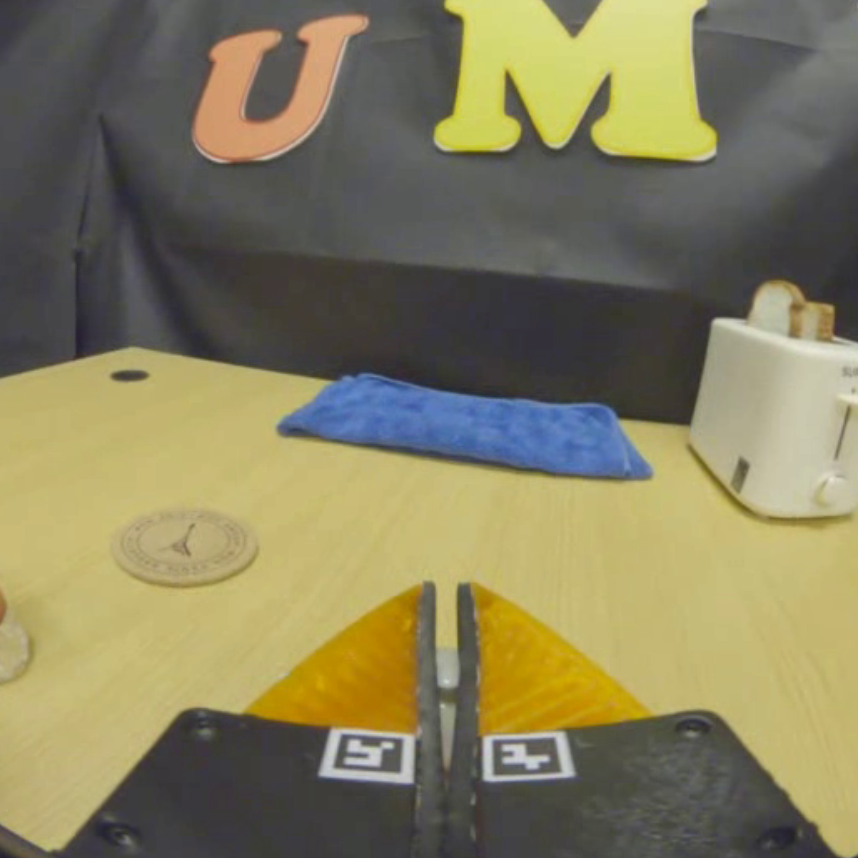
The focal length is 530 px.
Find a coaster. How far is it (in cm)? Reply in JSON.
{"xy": [177, 548], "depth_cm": 27.5}
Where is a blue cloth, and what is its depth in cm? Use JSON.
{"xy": [563, 439], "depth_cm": 51.2}
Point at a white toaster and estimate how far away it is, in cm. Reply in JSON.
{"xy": [793, 398], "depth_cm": 35.2}
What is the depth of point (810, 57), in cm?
43.7
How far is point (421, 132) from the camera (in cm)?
65.8
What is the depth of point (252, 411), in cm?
57.1
